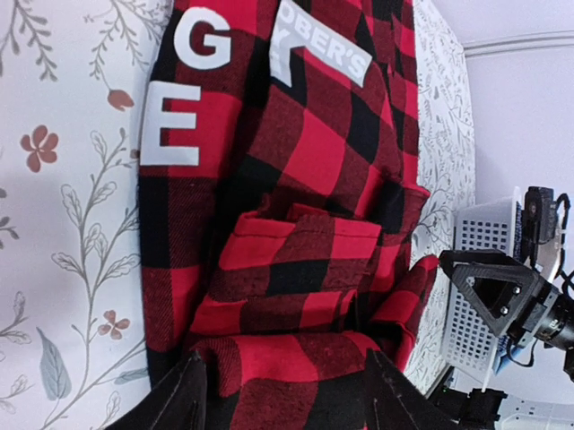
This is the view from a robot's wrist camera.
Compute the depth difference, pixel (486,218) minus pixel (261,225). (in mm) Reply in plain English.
I'd say 275 mm.
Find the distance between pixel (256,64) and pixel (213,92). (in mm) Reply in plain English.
roughly 32 mm
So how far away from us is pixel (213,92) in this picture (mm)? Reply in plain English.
Estimated at 125 mm.
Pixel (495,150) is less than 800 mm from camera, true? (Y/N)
Y
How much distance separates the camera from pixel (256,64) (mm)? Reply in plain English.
That's 141 mm.
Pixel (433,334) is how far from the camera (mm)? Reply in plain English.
It's roughly 420 mm from the lens.
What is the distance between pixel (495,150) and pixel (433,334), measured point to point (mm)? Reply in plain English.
About 451 mm.
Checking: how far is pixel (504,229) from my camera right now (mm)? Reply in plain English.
It's about 364 mm away.
